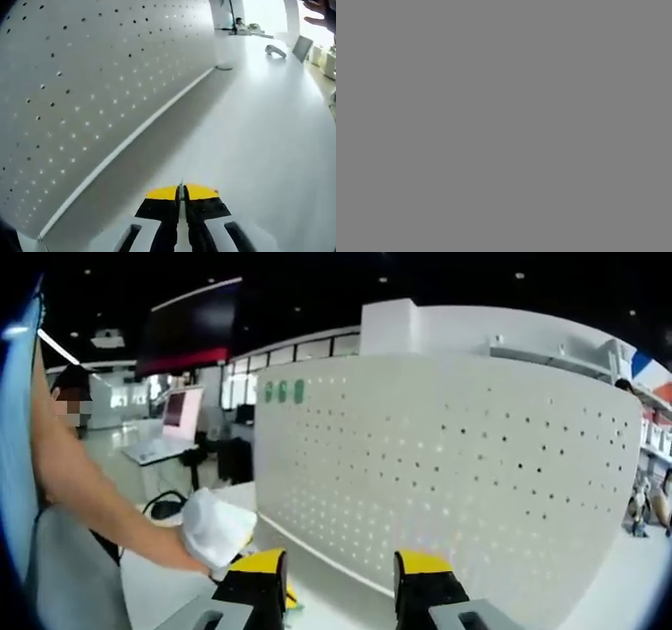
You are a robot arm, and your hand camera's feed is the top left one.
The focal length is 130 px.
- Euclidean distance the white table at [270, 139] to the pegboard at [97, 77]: 0.25 meters.
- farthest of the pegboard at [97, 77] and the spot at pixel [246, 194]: The pegboard at [97, 77].
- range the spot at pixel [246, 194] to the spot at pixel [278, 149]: 0.08 meters.
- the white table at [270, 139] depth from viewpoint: 0.15 meters.
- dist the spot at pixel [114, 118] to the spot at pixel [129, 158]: 0.06 meters.
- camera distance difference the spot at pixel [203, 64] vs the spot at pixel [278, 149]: 0.20 meters.
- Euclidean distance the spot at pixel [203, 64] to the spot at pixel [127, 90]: 0.24 meters.
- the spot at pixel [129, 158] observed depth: 0.19 meters.
